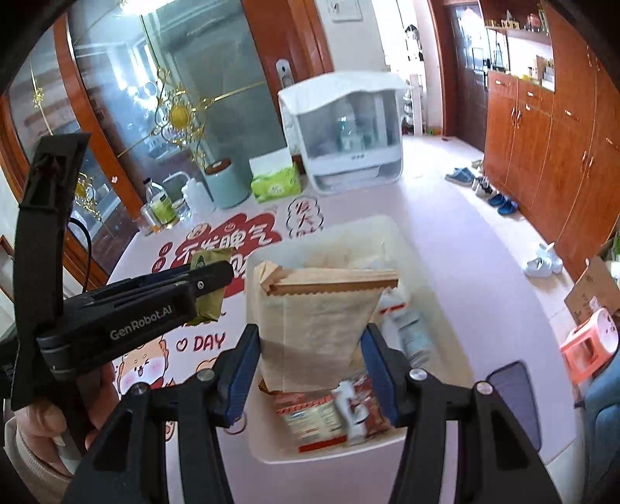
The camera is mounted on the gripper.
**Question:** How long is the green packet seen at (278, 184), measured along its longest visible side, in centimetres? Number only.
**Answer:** 13.5

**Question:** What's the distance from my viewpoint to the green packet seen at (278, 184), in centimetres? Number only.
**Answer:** 61.4

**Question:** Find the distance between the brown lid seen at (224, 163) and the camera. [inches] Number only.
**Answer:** 24.1

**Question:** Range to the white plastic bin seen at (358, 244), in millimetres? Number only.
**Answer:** 399

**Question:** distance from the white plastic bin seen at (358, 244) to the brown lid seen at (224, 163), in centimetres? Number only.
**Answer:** 47.3

